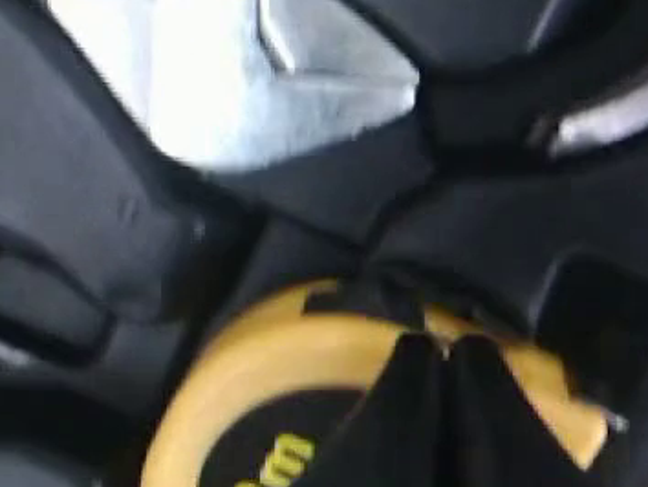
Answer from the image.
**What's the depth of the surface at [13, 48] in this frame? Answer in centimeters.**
12.9 centimeters

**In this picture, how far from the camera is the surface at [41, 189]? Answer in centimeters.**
13.2 centimeters

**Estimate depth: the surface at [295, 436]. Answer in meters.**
0.130 meters

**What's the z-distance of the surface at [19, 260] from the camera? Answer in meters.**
0.156 meters

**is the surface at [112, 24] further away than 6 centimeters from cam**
Yes

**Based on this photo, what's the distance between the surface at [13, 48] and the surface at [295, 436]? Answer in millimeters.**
66 millimeters

